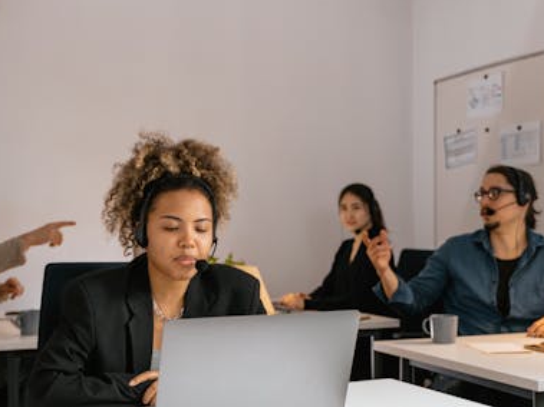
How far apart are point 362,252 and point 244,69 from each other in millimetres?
1317

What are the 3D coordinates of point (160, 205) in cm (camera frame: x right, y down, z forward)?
(-27, 1, 204)

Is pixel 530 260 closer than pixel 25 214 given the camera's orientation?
Yes

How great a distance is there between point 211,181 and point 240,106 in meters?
2.77

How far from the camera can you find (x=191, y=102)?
4.77 metres

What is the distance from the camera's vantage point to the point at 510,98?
4501 mm

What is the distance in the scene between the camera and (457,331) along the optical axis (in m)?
3.06

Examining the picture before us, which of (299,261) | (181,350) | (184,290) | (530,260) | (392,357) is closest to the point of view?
(181,350)

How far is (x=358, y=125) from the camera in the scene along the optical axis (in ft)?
17.1

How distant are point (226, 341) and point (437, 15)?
13.6ft

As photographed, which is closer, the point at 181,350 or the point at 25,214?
the point at 181,350

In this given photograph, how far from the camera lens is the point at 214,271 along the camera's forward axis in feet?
6.80

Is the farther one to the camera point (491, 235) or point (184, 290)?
point (491, 235)

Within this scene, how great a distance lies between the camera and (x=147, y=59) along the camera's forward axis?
467cm

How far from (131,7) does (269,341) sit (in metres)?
3.58

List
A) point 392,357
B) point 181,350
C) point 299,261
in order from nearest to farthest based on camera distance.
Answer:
point 181,350, point 392,357, point 299,261

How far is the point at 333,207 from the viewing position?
5.11 metres

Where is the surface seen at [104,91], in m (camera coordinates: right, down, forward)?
(-0.89, -0.60, 4.57)

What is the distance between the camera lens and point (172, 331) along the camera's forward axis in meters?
1.30

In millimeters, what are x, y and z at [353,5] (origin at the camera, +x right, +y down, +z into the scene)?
(489, -1190, 5213)

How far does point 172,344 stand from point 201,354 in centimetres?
5

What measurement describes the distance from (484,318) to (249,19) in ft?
7.96

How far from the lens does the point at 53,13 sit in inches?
176
